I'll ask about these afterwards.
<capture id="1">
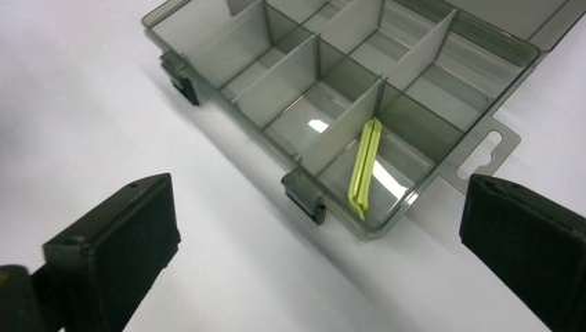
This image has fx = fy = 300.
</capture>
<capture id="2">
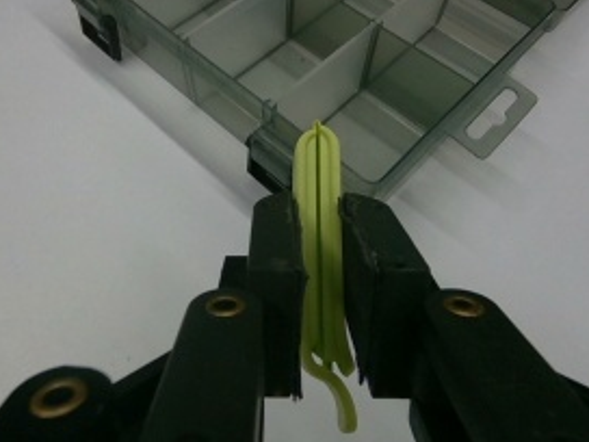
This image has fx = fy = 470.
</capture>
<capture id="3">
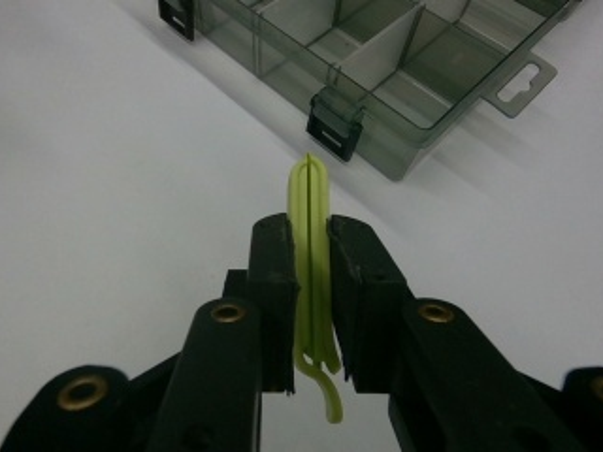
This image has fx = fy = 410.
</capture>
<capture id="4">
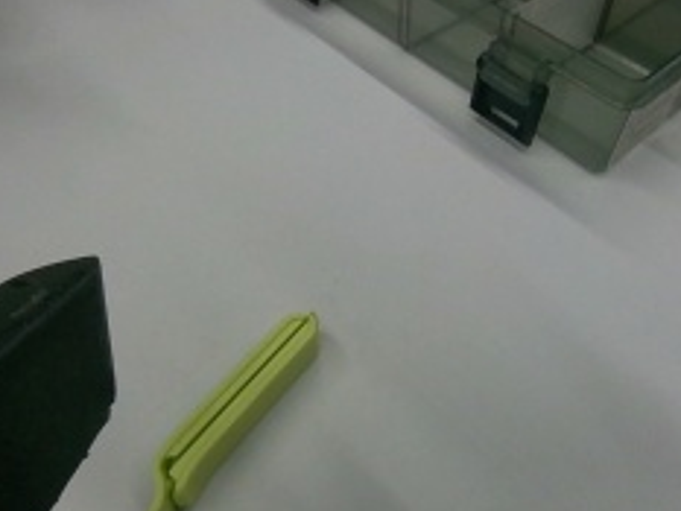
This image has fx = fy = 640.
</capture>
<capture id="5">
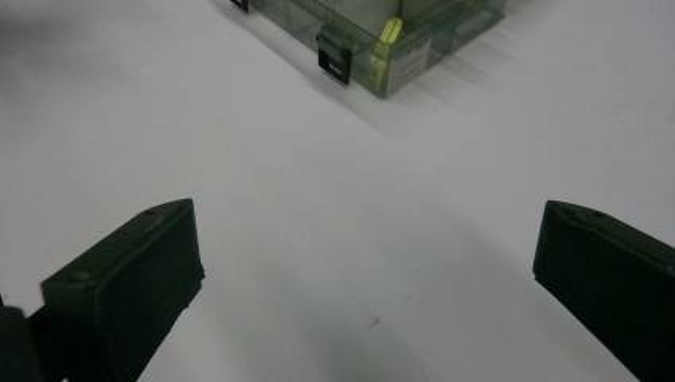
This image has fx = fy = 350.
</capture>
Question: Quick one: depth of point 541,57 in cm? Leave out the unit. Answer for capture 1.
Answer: 15.9

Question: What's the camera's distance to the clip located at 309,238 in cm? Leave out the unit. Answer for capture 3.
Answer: 9.0

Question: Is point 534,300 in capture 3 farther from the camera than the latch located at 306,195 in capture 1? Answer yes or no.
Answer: yes

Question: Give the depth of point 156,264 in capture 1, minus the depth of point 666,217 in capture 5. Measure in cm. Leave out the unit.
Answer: -9.1

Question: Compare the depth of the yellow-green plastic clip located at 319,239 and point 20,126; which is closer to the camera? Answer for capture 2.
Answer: yellow-green plastic clip located at 319,239

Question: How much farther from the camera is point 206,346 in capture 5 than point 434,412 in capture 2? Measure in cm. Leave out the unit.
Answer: 7.6

